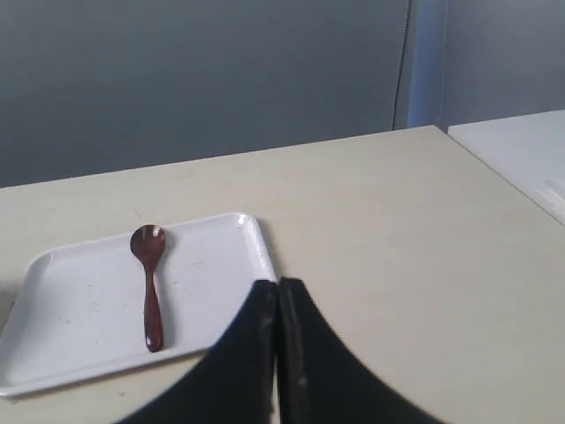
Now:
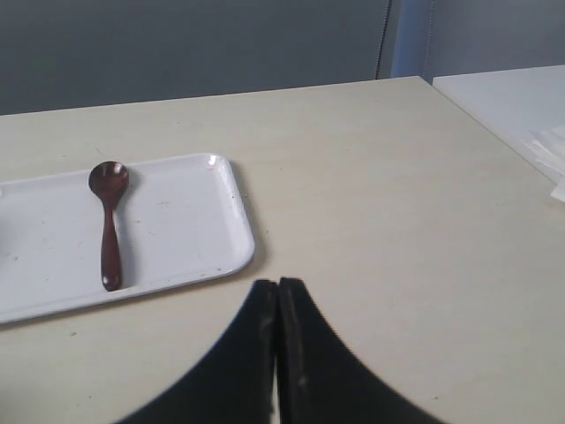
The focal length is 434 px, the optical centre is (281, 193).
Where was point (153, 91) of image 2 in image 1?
[183, 148]
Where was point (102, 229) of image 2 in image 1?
[144, 291]
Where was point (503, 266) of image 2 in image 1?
[524, 319]
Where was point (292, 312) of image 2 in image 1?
on the gripper
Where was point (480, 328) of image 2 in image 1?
[504, 383]
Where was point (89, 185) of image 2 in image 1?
[131, 248]
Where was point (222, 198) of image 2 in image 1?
[251, 256]
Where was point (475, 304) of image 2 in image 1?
[498, 359]
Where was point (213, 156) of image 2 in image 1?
[242, 215]
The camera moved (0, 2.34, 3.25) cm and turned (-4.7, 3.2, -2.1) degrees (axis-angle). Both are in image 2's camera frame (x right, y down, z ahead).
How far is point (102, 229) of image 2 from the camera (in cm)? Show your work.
Match in image 1: (144, 291)
Lens distortion: small
Without the rotation = (144, 291) rotated by (4.7, -3.2, 2.1) degrees = (116, 250)
Parallax in y = 250 − 229 = 21 px
Pixels from centre = 250 − 193 = 57 px
Depth = (focal length × move down − pixels from centre × move ahead) / parallax = (434 × 2.34 − 57 × 3.25) / 21 = (1015.56 − 185.25) / 21 = 830.31 / 21 = 39.5 cm
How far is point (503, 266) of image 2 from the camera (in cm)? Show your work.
Match in image 1: (524, 319)
Lens distortion: small
Without the rotation = (524, 319) rotated by (4.7, -3.2, 2.1) degrees = (485, 286)
Parallax in y = 286 − 266 = 20 px
Pixels from centre = 286 − 193 = 93 px
Depth = (focal length × move down − pixels from centre × move ahead) / parallax = (434 × 2.34 − 93 × 3.25) / 20 = (1015.56 − 302.25) / 20 = 713.31 / 20 = 35.7 cm
